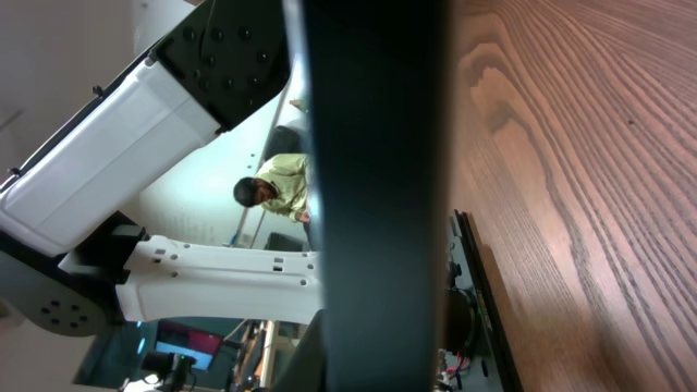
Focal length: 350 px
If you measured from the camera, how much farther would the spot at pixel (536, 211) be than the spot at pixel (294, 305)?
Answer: 5.1 cm
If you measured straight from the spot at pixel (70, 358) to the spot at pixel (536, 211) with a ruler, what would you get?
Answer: 366.3 cm
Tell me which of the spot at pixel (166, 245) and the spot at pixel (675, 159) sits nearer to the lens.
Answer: the spot at pixel (675, 159)
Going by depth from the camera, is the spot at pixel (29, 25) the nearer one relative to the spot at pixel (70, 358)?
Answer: yes
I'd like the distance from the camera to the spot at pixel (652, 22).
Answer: 29.8 cm
